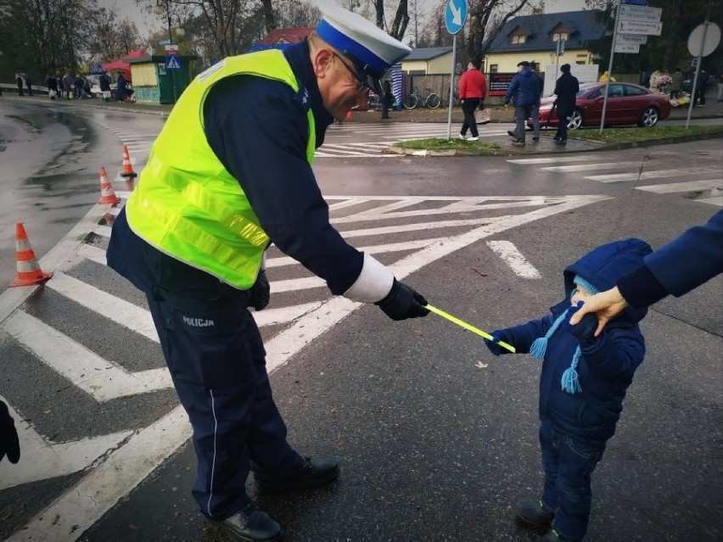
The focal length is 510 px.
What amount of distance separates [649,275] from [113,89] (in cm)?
5387

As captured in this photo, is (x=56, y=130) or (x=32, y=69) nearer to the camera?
(x=56, y=130)

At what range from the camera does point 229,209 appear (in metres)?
1.70

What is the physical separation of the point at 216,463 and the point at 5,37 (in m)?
64.7

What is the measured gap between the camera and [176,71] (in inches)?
1415

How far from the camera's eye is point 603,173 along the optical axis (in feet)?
33.6

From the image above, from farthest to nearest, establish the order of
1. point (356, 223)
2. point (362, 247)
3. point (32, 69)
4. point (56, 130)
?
point (32, 69), point (56, 130), point (356, 223), point (362, 247)

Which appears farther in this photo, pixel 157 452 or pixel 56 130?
pixel 56 130

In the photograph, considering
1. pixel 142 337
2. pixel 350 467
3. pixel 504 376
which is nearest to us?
pixel 350 467

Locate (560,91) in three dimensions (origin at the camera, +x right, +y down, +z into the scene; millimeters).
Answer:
(5296, -4788, 13609)

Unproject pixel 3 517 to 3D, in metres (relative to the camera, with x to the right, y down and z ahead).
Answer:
(-1.57, 1.08, 2.24)

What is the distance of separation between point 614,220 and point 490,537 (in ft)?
18.9

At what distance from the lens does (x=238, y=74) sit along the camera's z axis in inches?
63.7

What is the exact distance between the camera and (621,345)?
1.71 m

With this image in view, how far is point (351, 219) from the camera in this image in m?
7.13

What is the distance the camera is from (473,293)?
15.0 ft

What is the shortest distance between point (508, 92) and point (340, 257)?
12969 mm

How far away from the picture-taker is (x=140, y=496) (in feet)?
7.61

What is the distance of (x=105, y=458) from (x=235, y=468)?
905 mm

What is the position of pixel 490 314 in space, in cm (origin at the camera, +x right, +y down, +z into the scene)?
(105, 35, 414)

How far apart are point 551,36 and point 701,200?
65185mm

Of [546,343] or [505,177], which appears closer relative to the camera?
[546,343]

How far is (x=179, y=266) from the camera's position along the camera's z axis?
1.83 m
